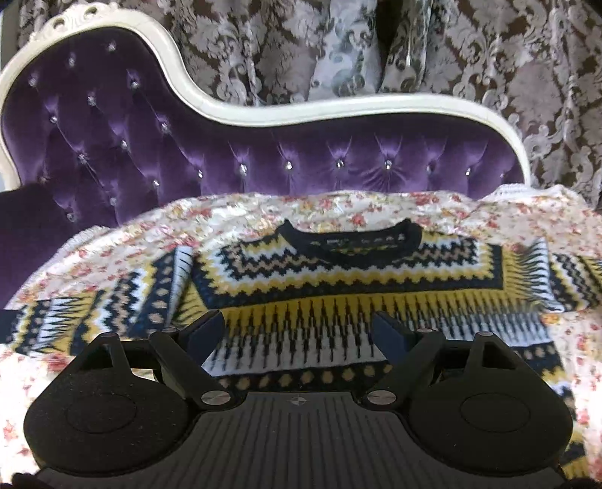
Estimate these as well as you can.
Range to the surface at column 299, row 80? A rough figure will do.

18 in.

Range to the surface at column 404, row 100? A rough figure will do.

17 in.

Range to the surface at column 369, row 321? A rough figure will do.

9 in.

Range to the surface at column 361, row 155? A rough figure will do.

19 in.

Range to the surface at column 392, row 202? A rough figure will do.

17 in.

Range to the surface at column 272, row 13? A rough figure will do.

15 in.

